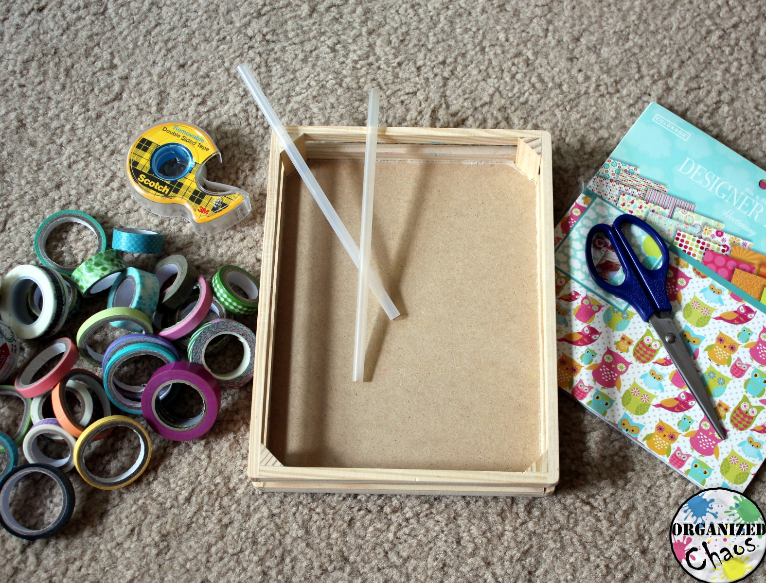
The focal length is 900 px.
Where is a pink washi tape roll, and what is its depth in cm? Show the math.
Location: (162, 408)
Edges: (155, 431), (206, 369)
Size in pixels = √((206 - 155)² + (431 - 369)²) = 80 px
Physical size ≈ 5.3 cm
Depth = focal length · physical size / size in pixels = 900 · 5.3 / 80 = 59.6 cm
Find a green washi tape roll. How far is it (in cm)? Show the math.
Location: (103, 321)
Edges: (77, 347), (139, 311)
Size in pixels = √((139 - 77)² + (347 - 311)²) = 72 px
Physical size ≈ 4.9 cm
Depth = focal length · physical size / size in pixels = 900 · 4.9 / 72 = 61.2 cm
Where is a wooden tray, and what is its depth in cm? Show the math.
Location: (441, 337)
Edges: (386, 490), (435, 129)
Size in pixels = √((435 - 386)² + (490 - 129)²) = 364 px
Physical size ≈ 24.5 cm
Depth = focal length · physical size / size in pixels = 900 · 24.5 / 364 = 60.6 cm
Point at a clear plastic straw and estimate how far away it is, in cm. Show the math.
Location: (365, 235)
Edges: (356, 380), (374, 89)
Size in pixels = √((374 - 356)² + (380 - 89)²) = 292 px
Physical size ≈ 19.8 cm
Depth = focal length · physical size / size in pixels = 900 · 19.8 / 292 = 61.0 cm
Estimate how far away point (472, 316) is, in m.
0.605
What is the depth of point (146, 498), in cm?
60.5
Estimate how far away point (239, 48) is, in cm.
71.3
